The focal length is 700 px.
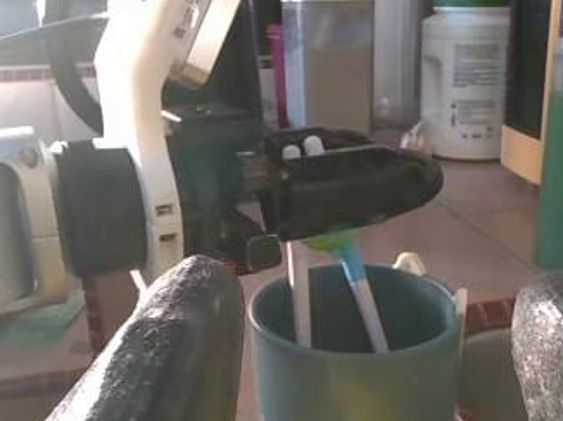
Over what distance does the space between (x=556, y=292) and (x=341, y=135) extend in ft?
0.642

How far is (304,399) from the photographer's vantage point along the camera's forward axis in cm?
24.6

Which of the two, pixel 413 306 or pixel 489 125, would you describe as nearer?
pixel 413 306

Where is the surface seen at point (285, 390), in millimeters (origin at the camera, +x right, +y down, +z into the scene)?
(2, 66, 252)

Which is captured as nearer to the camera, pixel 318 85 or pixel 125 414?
pixel 125 414

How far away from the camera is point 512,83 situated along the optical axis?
0.710 metres

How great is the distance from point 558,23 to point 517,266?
233 mm

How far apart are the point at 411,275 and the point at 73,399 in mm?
232

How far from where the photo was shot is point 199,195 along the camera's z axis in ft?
0.784

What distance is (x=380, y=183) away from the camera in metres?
0.264

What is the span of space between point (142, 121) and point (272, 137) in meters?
0.050

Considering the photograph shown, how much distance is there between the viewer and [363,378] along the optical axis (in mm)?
236

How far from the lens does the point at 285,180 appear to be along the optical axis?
24.7 centimetres

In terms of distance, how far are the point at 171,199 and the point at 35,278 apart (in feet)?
0.161

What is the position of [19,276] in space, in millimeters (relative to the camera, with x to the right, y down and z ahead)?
(-81, 21, 221)

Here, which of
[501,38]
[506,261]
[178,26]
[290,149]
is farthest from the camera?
[501,38]

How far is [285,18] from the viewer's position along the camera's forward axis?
2.803 feet

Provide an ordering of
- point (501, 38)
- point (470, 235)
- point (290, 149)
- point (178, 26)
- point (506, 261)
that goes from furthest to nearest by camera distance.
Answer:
point (501, 38), point (470, 235), point (506, 261), point (290, 149), point (178, 26)

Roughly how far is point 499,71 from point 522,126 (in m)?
0.127

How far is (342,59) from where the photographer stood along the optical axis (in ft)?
2.766

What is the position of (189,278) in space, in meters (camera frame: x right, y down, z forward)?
(-0.012, 0.009, 0.092)

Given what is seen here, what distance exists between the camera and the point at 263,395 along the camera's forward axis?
0.269 metres

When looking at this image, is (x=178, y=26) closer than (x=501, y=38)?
Yes
